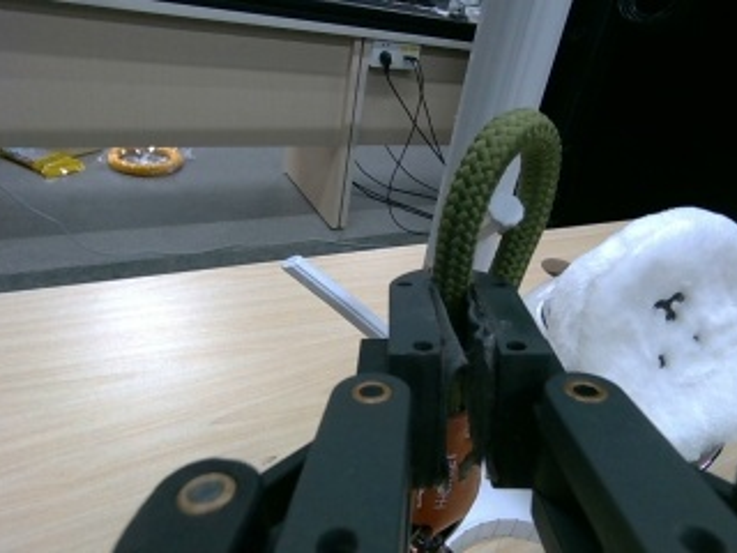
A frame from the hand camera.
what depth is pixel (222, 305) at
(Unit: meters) about 0.41 m
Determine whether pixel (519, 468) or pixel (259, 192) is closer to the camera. pixel (519, 468)
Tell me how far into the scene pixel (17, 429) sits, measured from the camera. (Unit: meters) about 0.29 m
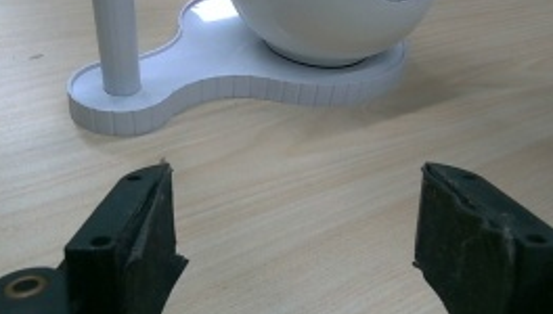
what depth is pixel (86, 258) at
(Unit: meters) about 0.07 m
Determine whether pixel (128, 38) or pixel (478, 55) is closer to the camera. pixel (128, 38)
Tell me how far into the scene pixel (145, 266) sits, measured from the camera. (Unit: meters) about 0.08 m
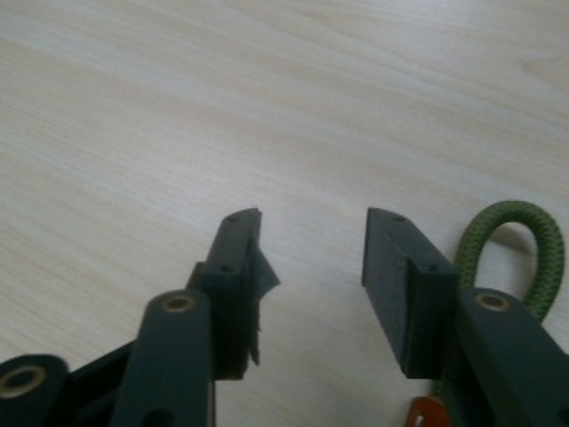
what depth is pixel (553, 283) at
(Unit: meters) about 0.12 m
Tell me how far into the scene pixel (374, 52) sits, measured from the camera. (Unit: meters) about 0.17 m
